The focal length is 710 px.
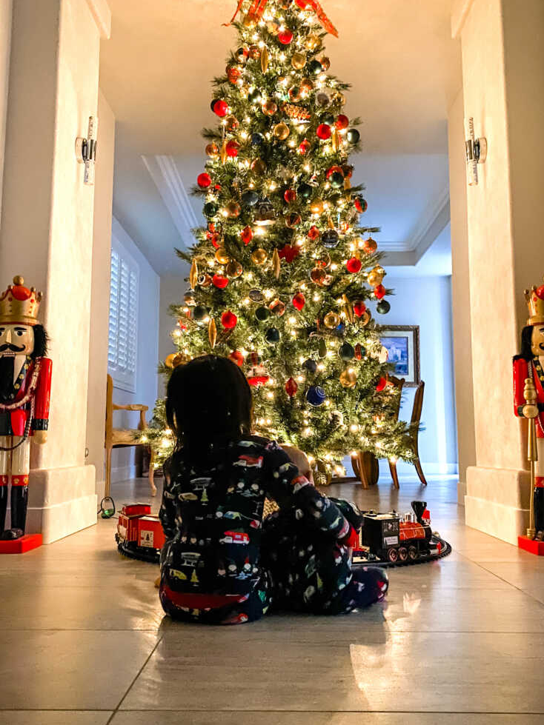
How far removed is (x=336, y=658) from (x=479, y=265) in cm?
267

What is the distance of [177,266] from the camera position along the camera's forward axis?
379 inches

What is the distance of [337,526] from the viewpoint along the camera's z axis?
1.64m

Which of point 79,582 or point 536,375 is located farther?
point 536,375

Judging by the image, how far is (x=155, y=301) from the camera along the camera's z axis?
31.9 ft

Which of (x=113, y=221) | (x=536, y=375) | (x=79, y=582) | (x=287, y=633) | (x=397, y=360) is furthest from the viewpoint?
(x=397, y=360)

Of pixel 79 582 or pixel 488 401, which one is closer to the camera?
pixel 79 582

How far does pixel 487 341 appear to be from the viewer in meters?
3.45

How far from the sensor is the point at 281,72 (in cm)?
392

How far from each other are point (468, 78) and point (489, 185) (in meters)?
0.77

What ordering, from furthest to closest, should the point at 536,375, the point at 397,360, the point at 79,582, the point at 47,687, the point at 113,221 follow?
the point at 397,360
the point at 113,221
the point at 536,375
the point at 79,582
the point at 47,687

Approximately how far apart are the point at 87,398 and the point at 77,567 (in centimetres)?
247

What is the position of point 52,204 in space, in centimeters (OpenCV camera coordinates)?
(-99, -72, 318)

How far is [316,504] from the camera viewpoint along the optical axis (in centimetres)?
162

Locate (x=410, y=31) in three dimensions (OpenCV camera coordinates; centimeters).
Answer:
(83, -198, 419)

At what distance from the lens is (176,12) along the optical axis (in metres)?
4.02

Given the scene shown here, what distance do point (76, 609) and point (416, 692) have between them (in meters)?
0.97

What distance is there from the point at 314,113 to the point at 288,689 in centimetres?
341

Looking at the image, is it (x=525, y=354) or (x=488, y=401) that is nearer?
(x=525, y=354)

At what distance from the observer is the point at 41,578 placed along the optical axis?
2.19 metres

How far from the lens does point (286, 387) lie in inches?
150

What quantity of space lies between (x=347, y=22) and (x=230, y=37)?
71 centimetres

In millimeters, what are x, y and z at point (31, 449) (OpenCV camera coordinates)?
(-1040, 375, 3059)
